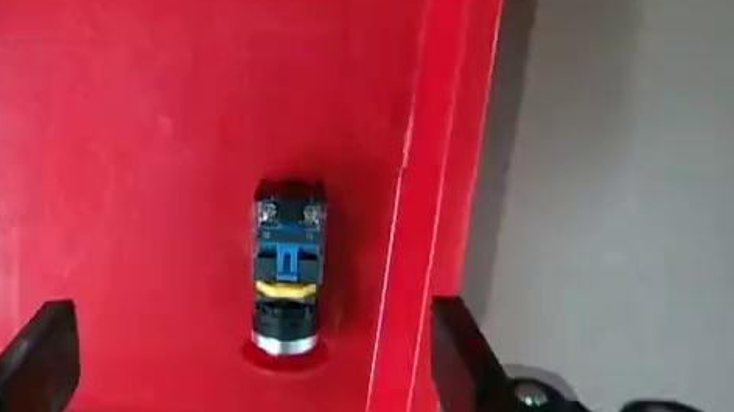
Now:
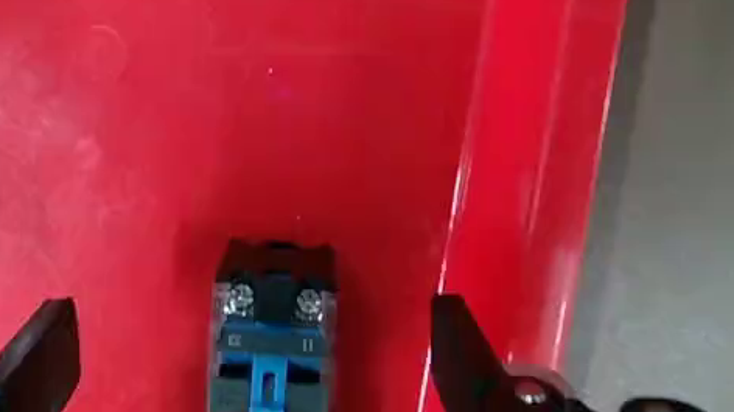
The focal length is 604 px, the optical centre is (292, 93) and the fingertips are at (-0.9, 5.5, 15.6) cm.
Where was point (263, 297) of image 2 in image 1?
[282, 209]
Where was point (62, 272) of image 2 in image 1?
[150, 204]
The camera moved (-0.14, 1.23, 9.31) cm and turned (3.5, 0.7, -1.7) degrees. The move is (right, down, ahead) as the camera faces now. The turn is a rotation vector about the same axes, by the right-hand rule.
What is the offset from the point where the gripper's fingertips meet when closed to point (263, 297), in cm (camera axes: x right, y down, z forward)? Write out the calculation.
Same point in image 1: (282, 209)
Lens distortion: small
Without the rotation = (282, 209) rotated by (-3.5, -0.7, 1.7) degrees = (270, 247)
Disparity in y = 247 - 297 = -50 px
Pixels from centre = 247 - 93 = 154 px
Depth = (focal length * move down - pixels from centre * move ahead) / disparity = (604 * 1.23 - 154 * 9.31) / (-50) = (742.92 - 1433.74) / (-50) = -690.82 / (-50) = 13.8 cm
Right of the camera = (x - centre x) * depth / focal length = (263 - 292) * 13.8 / 604 = -0.7 cm
Down from the camera = (y - centre y) * depth / focal length = (297 - 93) * 13.8 / 604 = 4.7 cm
From the fingertips = (right, down, depth) - fingertips = (-0.7, 4.7, 13.8) - (-0.9, 5.5, 15.6) = (0.2, -0.8, -1.8) cm
Between the fingers? maybe
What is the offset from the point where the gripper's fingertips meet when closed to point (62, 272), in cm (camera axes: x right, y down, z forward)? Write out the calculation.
Same point in image 1: (150, 204)
Lens distortion: small
Without the rotation = (150, 204) rotated by (-3.5, -0.7, 1.7) degrees = (136, 239)
Disparity in x = 136 - 62 = 74 px
Pixels from centre = 136 - 292 = -156 px
Depth = (focal length * move right - pixels from centre * move ahead) / disparity = (604 * (-0.14) - (-156) * 9.31) / 74 = (-84.56 - (-1452.36)) / 74 = 1367.8 / 74 = 18.5 cm
Right of the camera = (x - centre x) * depth / focal length = (62 - 292) * 18.5 / 604 = -7.0 cm
Down from the camera = (y - centre y) * depth / focal length = (272 - 93) * 18.5 / 604 = 5.5 cm
From the fingertips = (right, down, depth) - fingertips = (-7.0, 5.5, 18.5) - (-0.9, 5.5, 15.6) = (-6.1, 0.0, 2.9) cm
Between the fingers? no
